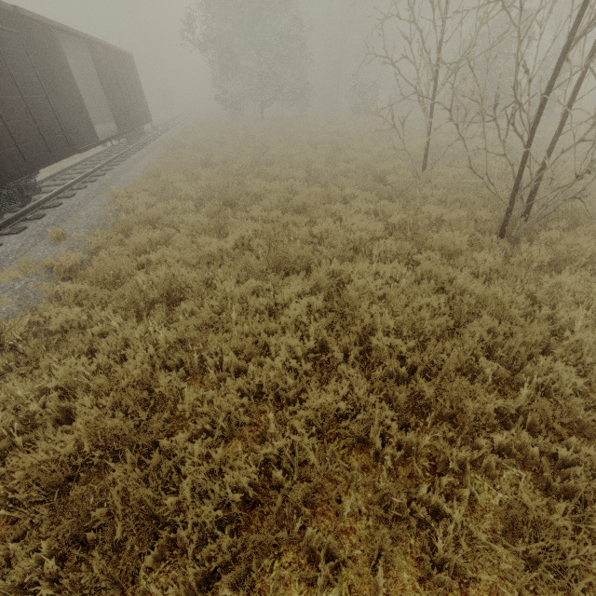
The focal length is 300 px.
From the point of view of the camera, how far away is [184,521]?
2.75m

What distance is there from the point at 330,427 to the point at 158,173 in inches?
533

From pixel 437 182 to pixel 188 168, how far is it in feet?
35.0

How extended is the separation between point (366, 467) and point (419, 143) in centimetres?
1669

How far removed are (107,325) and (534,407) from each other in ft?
19.0

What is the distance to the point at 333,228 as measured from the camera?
668 centimetres

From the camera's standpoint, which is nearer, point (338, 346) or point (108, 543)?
point (108, 543)

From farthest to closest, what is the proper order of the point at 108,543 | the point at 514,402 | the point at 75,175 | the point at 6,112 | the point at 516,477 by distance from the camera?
1. the point at 75,175
2. the point at 6,112
3. the point at 514,402
4. the point at 516,477
5. the point at 108,543

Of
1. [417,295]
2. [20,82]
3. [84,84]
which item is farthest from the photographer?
[84,84]

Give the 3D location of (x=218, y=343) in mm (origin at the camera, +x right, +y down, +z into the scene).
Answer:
(-1123, 637, 4203)

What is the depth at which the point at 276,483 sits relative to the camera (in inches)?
113

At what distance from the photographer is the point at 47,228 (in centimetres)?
785

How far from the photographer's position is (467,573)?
2.31 metres

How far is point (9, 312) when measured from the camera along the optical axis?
198 inches

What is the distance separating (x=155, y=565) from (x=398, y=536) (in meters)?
2.08

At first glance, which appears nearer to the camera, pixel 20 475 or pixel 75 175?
pixel 20 475

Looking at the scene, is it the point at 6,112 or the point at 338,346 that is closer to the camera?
the point at 338,346

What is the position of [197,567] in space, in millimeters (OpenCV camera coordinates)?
(-742, 1998, 2209)

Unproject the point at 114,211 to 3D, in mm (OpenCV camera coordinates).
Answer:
(-5613, -2629, 9094)

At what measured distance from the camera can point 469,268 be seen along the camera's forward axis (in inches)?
220

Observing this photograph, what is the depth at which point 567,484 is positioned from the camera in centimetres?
264

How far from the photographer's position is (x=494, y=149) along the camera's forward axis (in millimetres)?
11859
